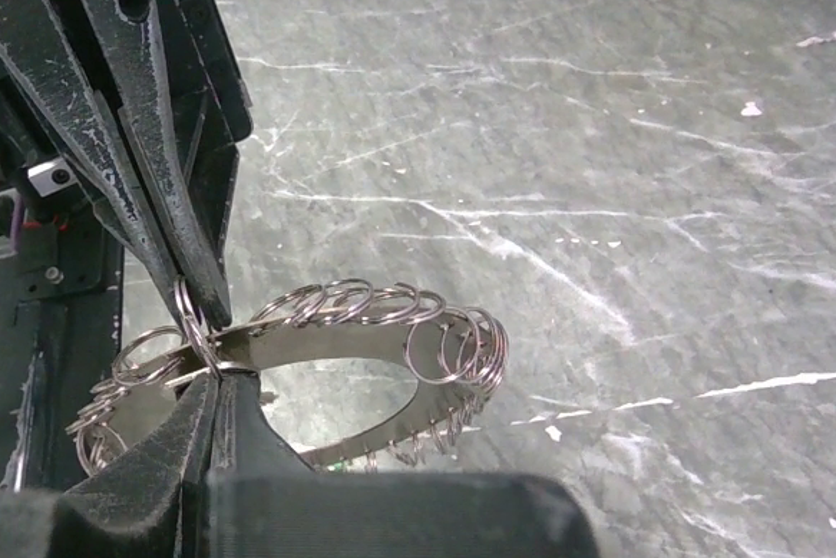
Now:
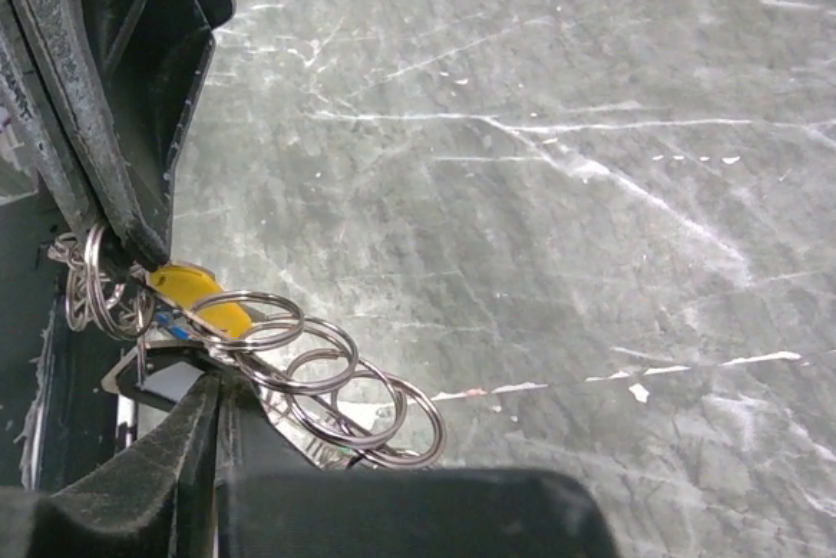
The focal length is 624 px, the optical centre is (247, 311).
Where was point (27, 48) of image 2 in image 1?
[131, 168]
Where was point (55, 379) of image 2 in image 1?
[34, 429]
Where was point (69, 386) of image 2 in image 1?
[49, 436]
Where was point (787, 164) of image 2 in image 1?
[655, 248]
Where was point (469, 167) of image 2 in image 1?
[409, 243]
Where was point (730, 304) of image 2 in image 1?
[619, 360]
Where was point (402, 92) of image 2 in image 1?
[350, 177]
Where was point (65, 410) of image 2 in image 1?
[45, 459]
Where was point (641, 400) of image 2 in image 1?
[555, 439]
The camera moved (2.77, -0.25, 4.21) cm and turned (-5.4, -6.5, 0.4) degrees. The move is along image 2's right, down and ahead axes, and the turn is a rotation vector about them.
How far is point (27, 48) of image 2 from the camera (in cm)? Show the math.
In image 1: (131, 168)
Lens distortion: small
With the camera's turn undone = (131, 168) rotated by (5.4, 6.5, -0.4) degrees = (200, 108)
Disparity in x = 200 − 27 = 173 px
Pixels from centre = 200 − 247 = -47 px
Depth = (focal length × move right − pixels from centre × move ahead) / disparity = (624 × 2.77 − (-47) × 4.21) / 173 = (1728.48 − (-197.87)) / 173 = 1926.35 / 173 = 11.1 cm
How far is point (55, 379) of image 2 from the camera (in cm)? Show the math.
In image 1: (34, 429)
Lens distortion: small
With the camera's turn undone = (34, 429) rotated by (5.4, 6.5, -0.4) degrees = (113, 367)
Disparity in x = 113 − 55 = 58 px
Pixels from centre = 113 − 247 = -134 px
Depth = (focal length × move right − pixels from centre × move ahead) / disparity = (624 × 2.77 − (-134) × 4.21) / 58 = (1728.48 − (-564.14)) / 58 = 2292.62 / 58 = 39.5 cm
